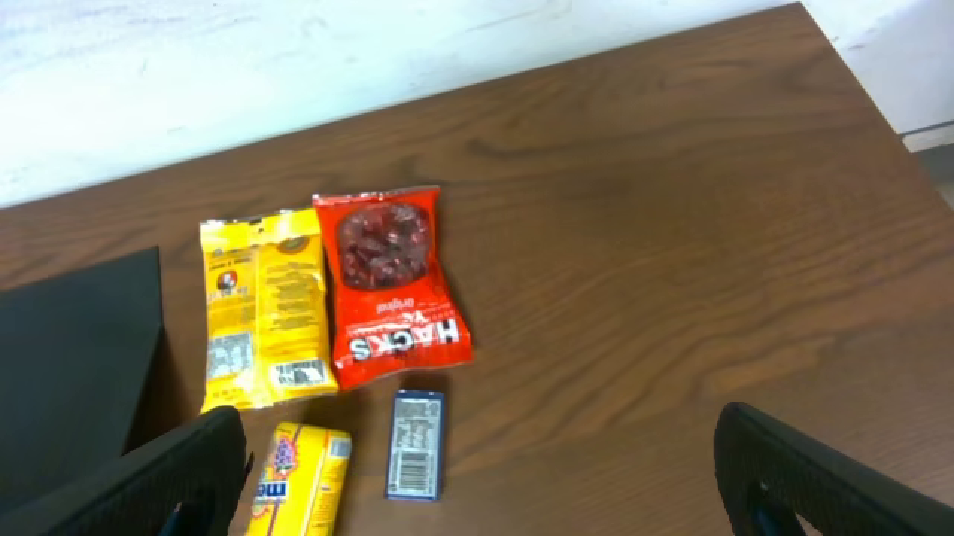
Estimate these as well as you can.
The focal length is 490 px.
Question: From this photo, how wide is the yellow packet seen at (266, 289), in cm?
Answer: 9.6 centimetres

